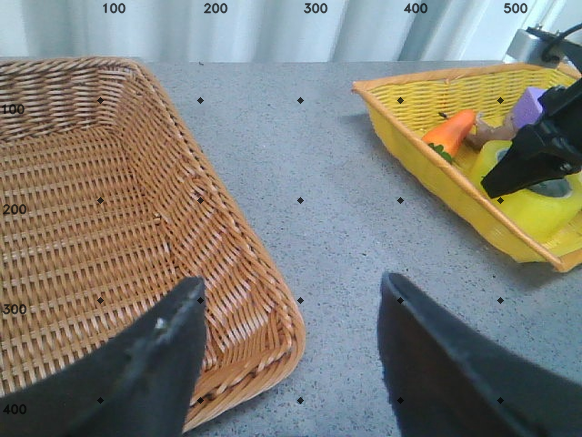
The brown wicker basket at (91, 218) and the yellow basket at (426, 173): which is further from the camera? The yellow basket.
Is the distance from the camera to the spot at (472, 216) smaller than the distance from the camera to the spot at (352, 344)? No.
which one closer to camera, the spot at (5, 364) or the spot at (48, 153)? The spot at (5, 364).
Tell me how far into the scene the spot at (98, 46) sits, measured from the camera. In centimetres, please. 55.1cm.
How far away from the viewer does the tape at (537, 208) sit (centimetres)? 41.4cm.
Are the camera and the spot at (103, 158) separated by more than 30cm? Yes.
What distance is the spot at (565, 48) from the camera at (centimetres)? 37.0cm.
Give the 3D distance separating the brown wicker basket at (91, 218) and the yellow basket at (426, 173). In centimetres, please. 30.7cm.
